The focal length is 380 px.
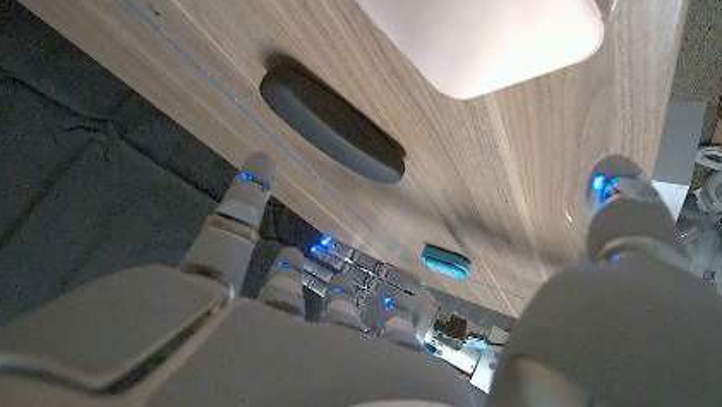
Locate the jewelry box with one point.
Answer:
[469,0]

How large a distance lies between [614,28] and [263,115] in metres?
0.42

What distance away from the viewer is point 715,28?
0.86 meters

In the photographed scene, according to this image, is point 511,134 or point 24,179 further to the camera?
point 24,179

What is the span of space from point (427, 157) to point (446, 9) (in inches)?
9.07

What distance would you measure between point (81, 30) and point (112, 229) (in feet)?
1.20

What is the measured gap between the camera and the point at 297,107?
36.8cm

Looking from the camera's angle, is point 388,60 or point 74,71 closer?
point 388,60

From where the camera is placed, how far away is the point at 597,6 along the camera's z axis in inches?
5.28

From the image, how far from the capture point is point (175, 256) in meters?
0.89

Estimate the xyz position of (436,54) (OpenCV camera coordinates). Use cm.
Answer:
(4.0, -7.0, 19.6)

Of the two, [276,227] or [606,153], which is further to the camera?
[276,227]

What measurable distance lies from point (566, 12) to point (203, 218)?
0.88 metres

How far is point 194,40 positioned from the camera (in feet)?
1.41

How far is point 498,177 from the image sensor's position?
36.2 cm

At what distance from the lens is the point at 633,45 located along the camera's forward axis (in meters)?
0.18

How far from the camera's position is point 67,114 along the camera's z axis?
28.00 inches

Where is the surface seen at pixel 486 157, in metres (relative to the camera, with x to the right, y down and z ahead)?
(0.117, -0.039, 0.341)
